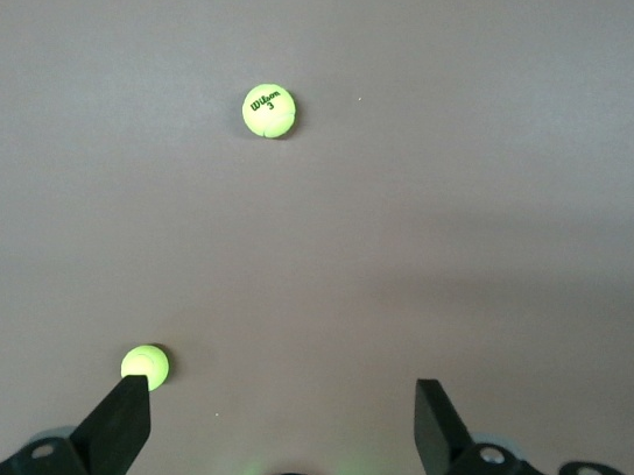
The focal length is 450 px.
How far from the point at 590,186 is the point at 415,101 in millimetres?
273

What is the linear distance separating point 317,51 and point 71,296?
0.520 meters

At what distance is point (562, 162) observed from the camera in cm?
62.7

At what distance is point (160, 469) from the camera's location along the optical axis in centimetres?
74.7

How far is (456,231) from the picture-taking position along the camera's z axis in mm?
651

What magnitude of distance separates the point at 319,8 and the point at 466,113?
0.802 feet

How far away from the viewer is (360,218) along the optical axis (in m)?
0.653

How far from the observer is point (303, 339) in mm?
692

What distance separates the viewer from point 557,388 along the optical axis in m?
0.691

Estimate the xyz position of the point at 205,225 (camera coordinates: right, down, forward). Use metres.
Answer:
(-0.164, -0.018, 0.663)

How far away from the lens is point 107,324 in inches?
27.53

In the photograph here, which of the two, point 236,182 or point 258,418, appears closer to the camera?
point 236,182

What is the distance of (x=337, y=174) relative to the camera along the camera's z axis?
0.642 m

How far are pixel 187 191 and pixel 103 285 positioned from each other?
0.201m

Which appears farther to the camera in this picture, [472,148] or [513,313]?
[513,313]

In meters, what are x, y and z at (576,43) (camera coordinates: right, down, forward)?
(0.344, -0.258, 0.597)

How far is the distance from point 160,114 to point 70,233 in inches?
9.00

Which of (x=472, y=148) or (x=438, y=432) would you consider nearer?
(x=438, y=432)

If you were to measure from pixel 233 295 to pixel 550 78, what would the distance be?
21.24 inches

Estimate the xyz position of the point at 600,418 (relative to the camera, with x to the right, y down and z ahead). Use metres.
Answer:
(0.437, 0.280, 0.698)

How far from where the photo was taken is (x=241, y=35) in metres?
0.610

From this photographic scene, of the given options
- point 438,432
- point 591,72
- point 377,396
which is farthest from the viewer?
point 377,396

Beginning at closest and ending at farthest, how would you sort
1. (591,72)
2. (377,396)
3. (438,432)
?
(438,432), (591,72), (377,396)
